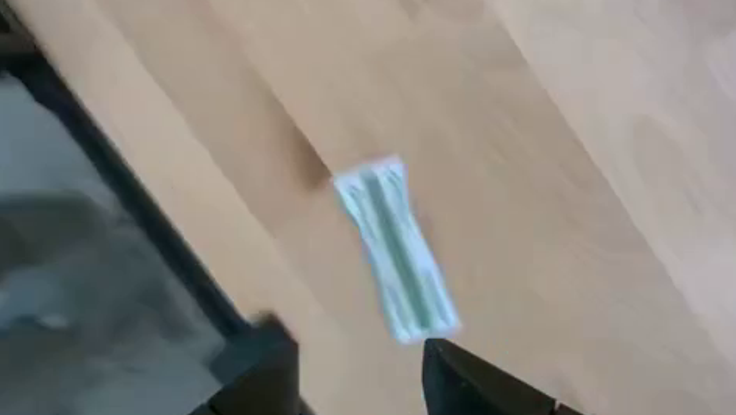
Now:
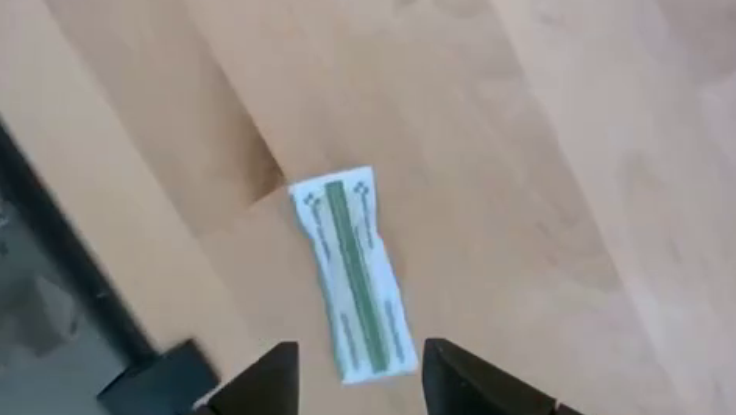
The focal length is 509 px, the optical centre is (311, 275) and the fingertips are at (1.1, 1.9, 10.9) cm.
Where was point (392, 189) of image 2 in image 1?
[418, 173]
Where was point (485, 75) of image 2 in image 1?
[491, 68]
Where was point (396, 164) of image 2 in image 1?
[420, 151]
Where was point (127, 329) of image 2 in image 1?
[223, 308]
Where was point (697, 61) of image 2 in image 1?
[694, 24]
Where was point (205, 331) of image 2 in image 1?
[279, 304]
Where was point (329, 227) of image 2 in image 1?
[371, 212]
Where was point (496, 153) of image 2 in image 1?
[508, 133]
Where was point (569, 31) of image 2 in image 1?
[566, 19]
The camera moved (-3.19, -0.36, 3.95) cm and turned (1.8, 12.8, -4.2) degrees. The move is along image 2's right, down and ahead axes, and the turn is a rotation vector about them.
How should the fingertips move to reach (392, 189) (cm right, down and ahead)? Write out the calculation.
In image 1: (418, 173)
Lens distortion: small
With the camera's turn undone = (418, 173) rotated by (-1.8, -12.8, 4.2) degrees = (309, 195)
Parallax in x = 309 - 392 = -83 px
Pixels from centre = 309 - 311 = -2 px
Depth = (focal length · move right - pixels from centre · move ahead) / parallax = (509 · (-3.19) - (-2) · 3.95) / (-83) = (-1623.71 - (-7.9)) / (-83) = -1615.81 / (-83) = 19.5 cm
Right of the camera = (x - centre x) · depth / focal length = (392 - 311) · 19.5 / 509 = 3.1 cm
Down from the camera = (y - centre y) · depth / focal length = (189 - 275) · 19.5 / 509 = -3.3 cm
From the fingertips = (right, down, depth) - fingertips = (3.1, -3.3, 19.5) - (1.1, 1.9, 10.9) = (2.0, -5.2, 8.6) cm
Between the fingers? no
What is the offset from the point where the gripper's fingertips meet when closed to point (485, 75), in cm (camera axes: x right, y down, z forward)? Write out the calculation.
In image 1: (491, 68)
Lens distortion: small
With the camera's turn undone = (491, 68) rotated by (-1.8, -12.8, 4.2) degrees = (382, 106)
Parallax in x = 382 - 485 = -103 px
Pixels from centre = 382 - 311 = 71 px
Depth = (focal length · move right - pixels from centre · move ahead) / parallax = (509 · (-3.19) - 71 · 3.95) / (-103) = (-1623.71 - 280.45) / (-103) = -1904.16 / (-103) = 18.5 cm
Right of the camera = (x - centre x) · depth / focal length = (485 - 311) · 18.5 / 509 = 6.3 cm
Down from the camera = (y - centre y) · depth / focal length = (75 - 275) · 18.5 / 509 = -7.3 cm
From the fingertips = (right, down, depth) - fingertips = (6.3, -7.3, 18.5) - (1.1, 1.9, 10.9) = (5.2, -9.2, 7.6) cm
Between the fingers? no
